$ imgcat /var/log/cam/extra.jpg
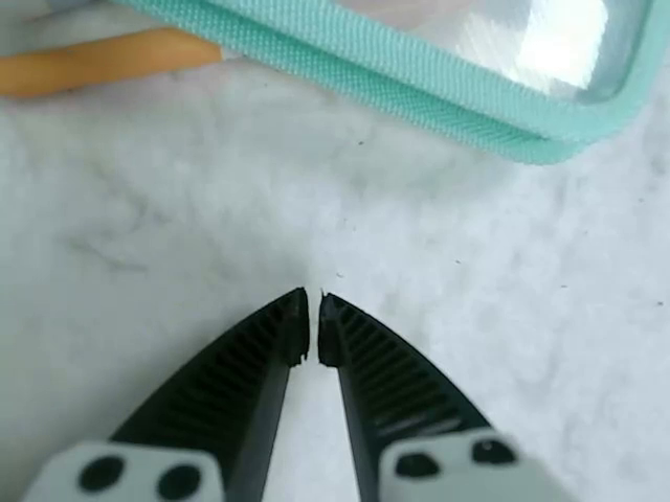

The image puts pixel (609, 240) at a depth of 18.4 centimetres.
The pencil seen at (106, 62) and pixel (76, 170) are 3.4 centimetres apart.
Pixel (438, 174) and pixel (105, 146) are 11.1 centimetres apart.
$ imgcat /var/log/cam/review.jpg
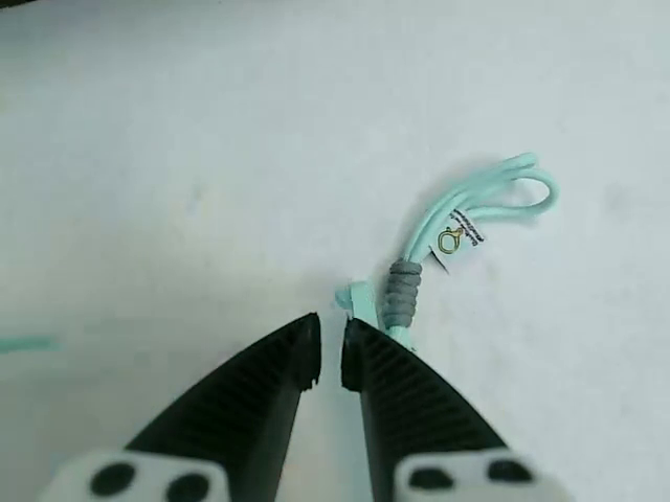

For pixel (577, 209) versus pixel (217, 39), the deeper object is pixel (217, 39).
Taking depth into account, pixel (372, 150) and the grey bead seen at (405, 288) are 8.5 centimetres apart.
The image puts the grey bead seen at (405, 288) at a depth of 23.9 centimetres.
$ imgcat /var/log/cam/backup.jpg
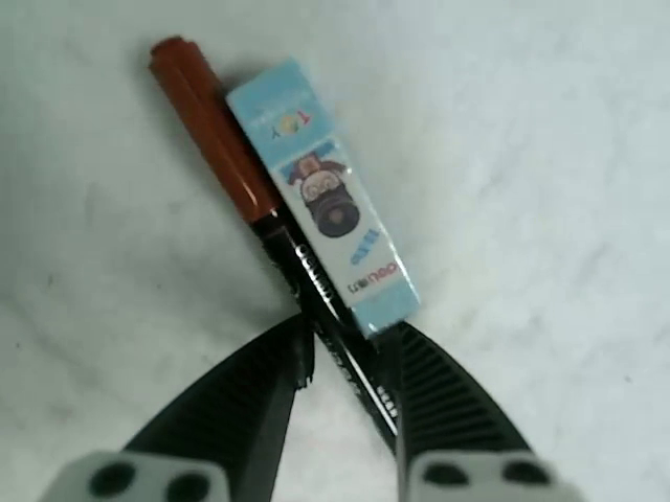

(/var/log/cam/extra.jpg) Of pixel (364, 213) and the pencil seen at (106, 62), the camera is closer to the pencil seen at (106, 62).
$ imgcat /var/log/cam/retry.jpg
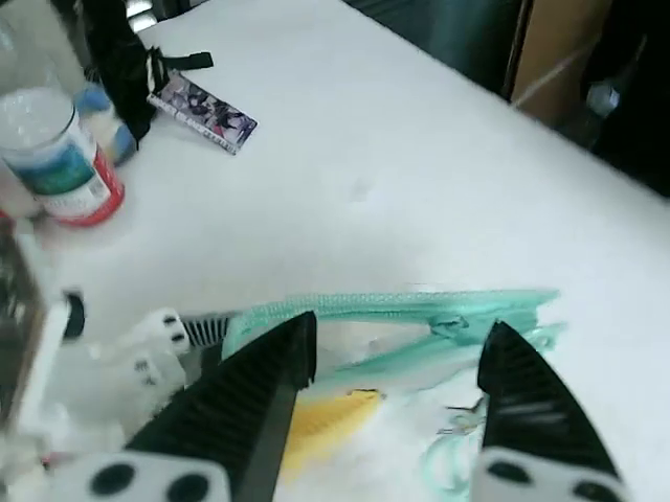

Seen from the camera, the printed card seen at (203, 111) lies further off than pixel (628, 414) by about 14.5 centimetres.
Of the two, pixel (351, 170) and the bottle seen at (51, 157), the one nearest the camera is the bottle seen at (51, 157).
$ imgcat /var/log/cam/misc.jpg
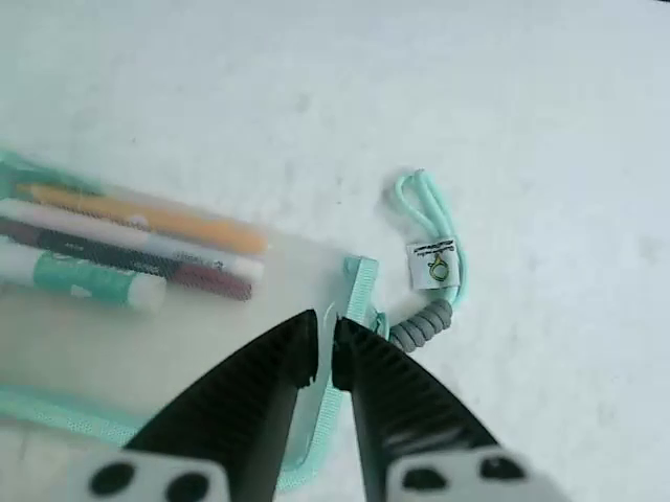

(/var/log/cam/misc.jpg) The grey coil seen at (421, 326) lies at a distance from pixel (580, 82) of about 21.4 centimetres.
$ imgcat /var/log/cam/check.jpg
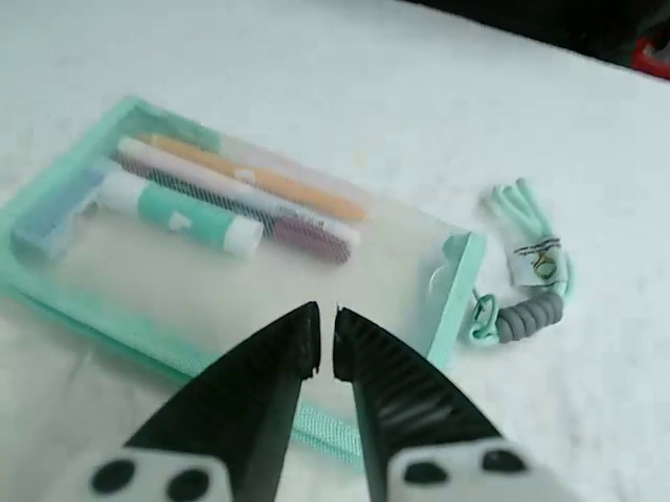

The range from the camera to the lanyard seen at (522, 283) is 25.7 centimetres.
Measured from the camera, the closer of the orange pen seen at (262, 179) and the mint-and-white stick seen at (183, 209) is the mint-and-white stick.
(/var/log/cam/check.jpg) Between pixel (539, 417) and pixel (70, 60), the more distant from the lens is pixel (70, 60).
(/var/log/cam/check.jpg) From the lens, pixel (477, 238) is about 26.1 centimetres away.
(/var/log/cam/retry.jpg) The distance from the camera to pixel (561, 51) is 114.2 centimetres.
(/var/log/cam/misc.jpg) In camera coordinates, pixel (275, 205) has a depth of 27.8 centimetres.
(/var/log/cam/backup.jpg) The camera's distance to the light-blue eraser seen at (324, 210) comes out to 11.0 centimetres.
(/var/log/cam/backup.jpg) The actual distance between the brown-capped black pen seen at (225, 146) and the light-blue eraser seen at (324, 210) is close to 2.6 centimetres.
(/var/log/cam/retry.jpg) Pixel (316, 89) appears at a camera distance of 52.9 centimetres.
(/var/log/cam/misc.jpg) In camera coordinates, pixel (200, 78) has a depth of 29.6 centimetres.
